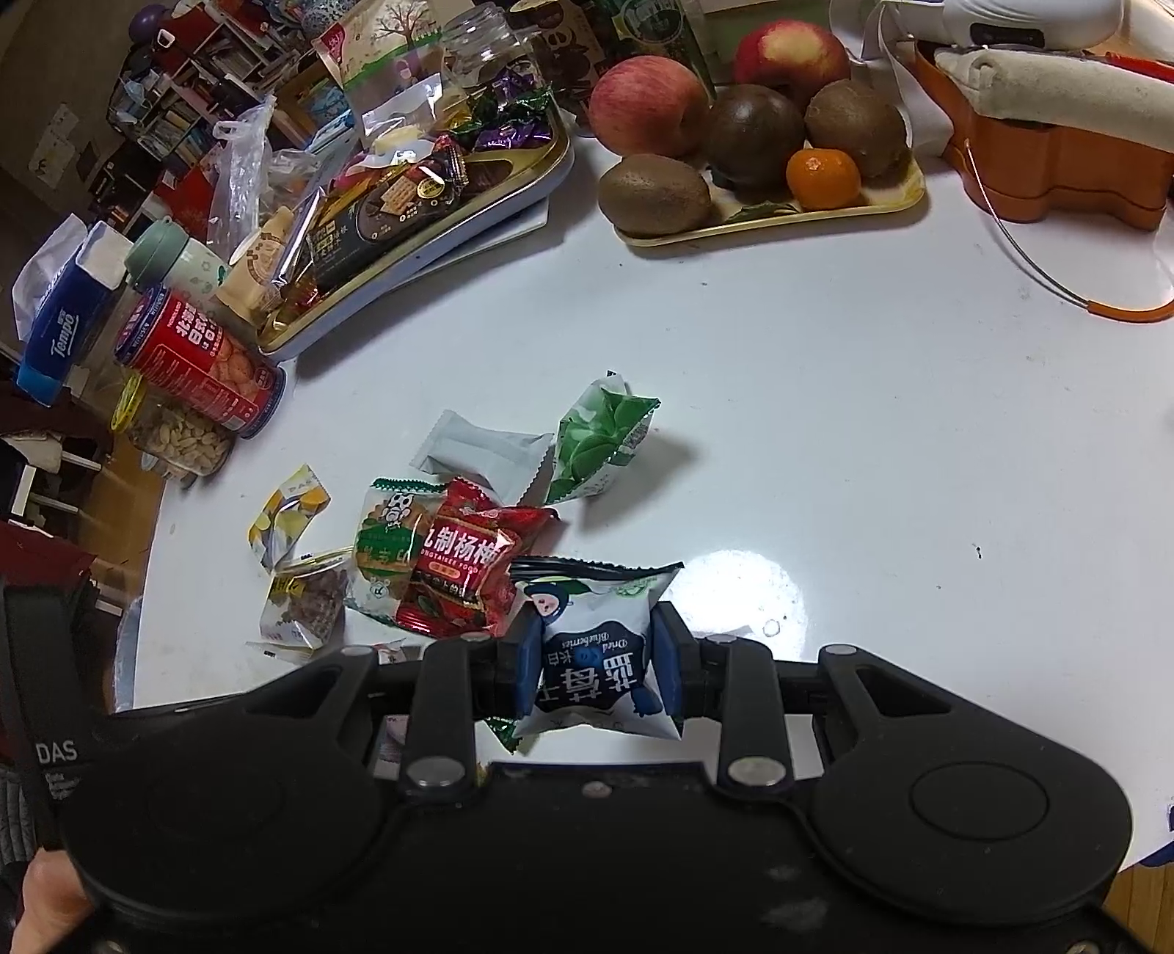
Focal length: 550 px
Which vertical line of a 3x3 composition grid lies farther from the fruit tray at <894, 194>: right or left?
left
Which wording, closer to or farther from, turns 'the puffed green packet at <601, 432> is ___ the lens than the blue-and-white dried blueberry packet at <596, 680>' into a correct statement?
farther from
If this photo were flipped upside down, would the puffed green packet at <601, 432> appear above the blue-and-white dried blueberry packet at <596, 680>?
no
